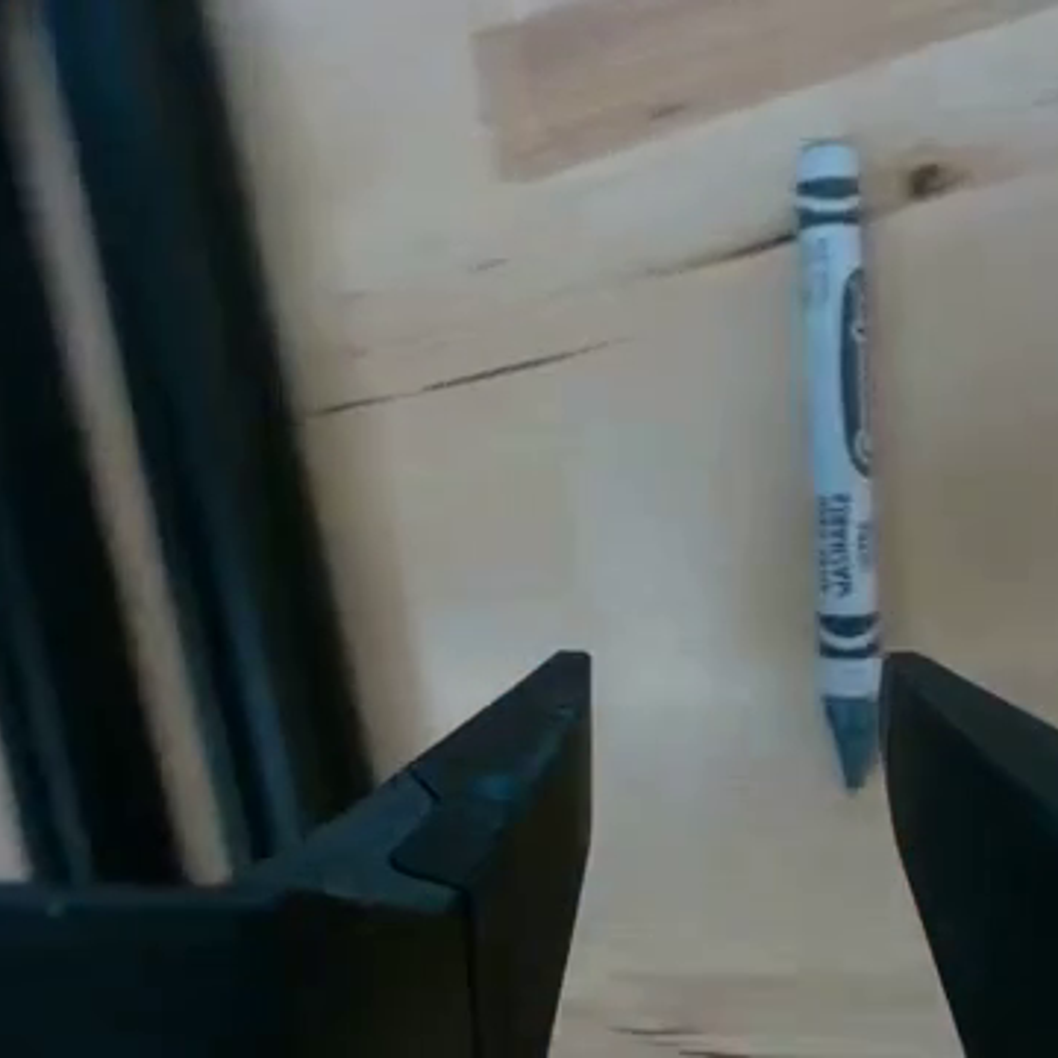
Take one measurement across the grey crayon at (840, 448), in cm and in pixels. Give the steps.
True span ~ 9.1 cm
Edges: (826, 141), (857, 787)
Span in pixels = sqrt((857 - 826)**2 + (787 - 141)**2) = 647 px
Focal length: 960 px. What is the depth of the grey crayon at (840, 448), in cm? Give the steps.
Depth = focal length * true span / span in pixels = 960 * 9.1 / 647 = 13.5 cm
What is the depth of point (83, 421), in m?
0.181
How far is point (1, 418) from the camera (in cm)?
17.9
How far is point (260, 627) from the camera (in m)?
0.168
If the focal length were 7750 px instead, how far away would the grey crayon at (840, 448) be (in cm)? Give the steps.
Depth = focal length * true span / span in pixels = 7750 * 9.1 / 647 = 109.0 cm
